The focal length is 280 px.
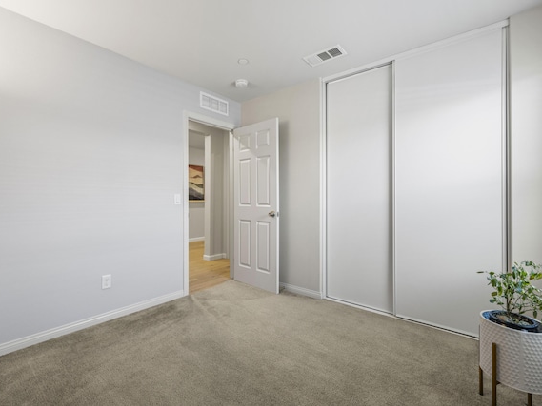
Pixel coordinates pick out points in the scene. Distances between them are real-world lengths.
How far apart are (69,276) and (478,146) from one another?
11.5 feet

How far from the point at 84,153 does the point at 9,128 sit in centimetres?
50

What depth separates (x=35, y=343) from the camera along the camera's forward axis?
2048 millimetres

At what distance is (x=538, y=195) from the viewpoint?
2.03m

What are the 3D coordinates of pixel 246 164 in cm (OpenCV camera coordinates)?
(-33, -51, 361)

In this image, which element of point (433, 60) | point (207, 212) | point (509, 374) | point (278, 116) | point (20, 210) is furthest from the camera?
point (207, 212)

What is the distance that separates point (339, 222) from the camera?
10.0ft

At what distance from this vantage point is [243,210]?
3652 millimetres

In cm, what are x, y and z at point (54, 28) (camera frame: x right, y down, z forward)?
(-174, -141, 215)

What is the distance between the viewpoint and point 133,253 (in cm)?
268

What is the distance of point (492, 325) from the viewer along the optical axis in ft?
4.91

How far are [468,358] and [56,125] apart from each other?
141 inches

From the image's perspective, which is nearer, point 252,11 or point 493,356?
point 493,356

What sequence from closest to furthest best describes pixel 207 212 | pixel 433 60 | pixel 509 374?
pixel 509 374 → pixel 433 60 → pixel 207 212

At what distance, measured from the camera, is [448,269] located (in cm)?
241

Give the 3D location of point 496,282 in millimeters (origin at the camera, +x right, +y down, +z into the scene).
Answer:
(1180, 420, 1498)

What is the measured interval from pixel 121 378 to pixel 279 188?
7.99ft

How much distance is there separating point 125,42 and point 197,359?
264cm

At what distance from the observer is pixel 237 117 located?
383 centimetres

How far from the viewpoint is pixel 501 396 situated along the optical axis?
1.63 m

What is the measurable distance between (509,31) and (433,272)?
77.1 inches

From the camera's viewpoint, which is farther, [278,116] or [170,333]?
[278,116]

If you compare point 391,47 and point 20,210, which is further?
point 391,47
